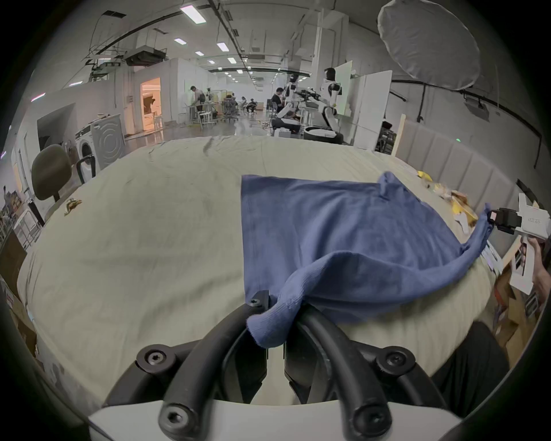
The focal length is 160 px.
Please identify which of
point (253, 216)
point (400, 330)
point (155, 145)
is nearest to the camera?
point (400, 330)

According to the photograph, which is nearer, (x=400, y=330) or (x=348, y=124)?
(x=400, y=330)

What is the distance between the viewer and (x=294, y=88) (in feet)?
9.533

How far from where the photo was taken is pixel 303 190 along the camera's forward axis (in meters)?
0.391

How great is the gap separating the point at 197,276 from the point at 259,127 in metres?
4.884

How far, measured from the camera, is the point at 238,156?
1.811ft

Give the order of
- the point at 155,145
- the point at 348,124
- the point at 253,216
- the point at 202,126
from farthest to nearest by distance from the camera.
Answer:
the point at 202,126 > the point at 348,124 > the point at 155,145 > the point at 253,216

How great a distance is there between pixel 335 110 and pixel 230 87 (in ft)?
16.044

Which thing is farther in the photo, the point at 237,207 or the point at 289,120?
the point at 289,120

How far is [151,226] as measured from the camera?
0.251 m

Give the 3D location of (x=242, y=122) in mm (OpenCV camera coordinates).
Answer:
(-1129, -3347, 4840)

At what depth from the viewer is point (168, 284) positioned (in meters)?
0.176

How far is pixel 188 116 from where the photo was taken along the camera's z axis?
4900 mm

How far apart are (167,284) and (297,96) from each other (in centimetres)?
399.2

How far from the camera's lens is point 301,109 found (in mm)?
3534

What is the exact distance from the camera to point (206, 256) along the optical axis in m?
0.221

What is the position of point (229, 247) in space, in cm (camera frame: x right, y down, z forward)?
(-7.0, 4.0, 23.8)

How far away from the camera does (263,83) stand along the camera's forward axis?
494.4 centimetres

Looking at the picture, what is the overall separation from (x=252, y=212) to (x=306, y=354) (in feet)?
0.848

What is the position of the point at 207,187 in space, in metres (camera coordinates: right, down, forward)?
(-0.166, -0.082, 0.369)

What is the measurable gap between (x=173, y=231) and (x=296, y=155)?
54.5 centimetres

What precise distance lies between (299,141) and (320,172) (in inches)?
18.79

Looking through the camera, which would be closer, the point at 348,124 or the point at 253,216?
the point at 253,216
